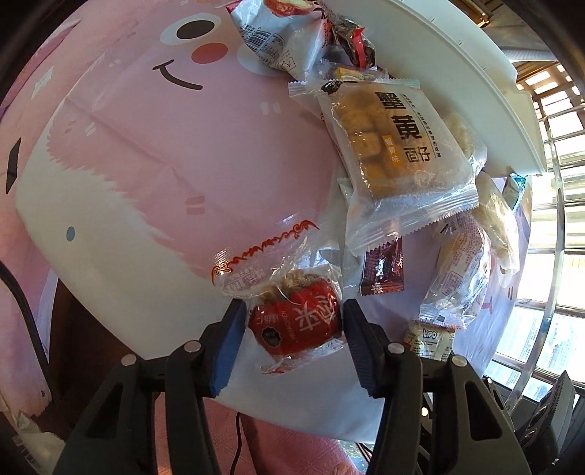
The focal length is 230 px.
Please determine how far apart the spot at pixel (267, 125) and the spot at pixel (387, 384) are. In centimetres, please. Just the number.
16.6
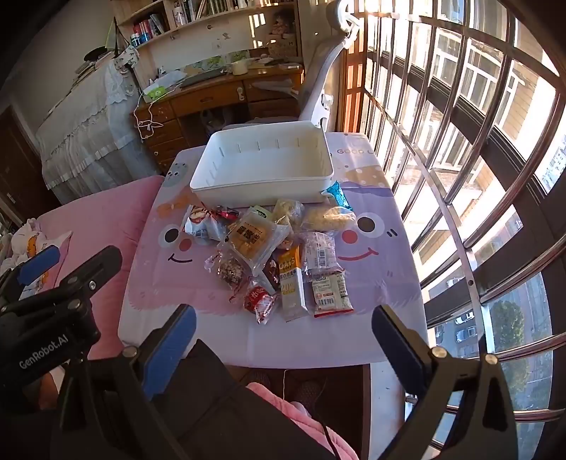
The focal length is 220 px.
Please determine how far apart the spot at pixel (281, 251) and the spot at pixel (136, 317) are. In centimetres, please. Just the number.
36.4
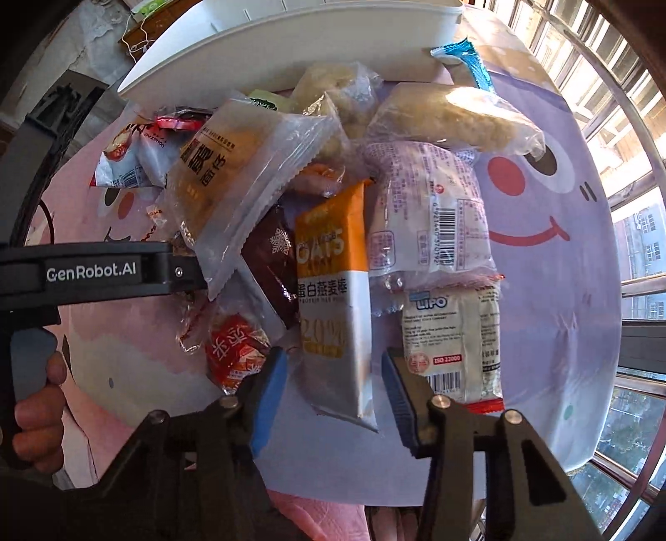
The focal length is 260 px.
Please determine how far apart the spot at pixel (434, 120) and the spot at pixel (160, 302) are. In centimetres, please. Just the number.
24.3
